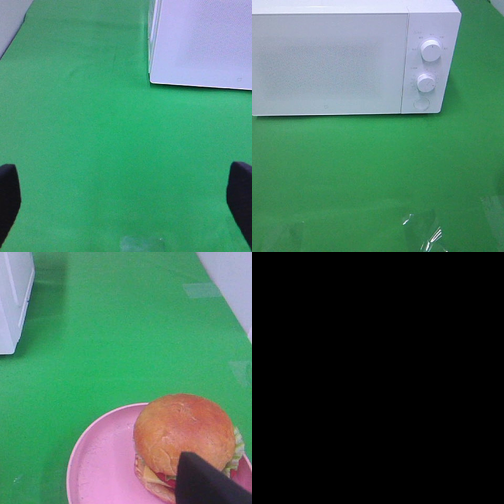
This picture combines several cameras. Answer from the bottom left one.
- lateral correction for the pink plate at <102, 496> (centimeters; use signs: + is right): 1.8
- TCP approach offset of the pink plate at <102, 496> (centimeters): 19.2
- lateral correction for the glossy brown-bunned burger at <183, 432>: right
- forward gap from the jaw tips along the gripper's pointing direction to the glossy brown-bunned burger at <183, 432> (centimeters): 16.6
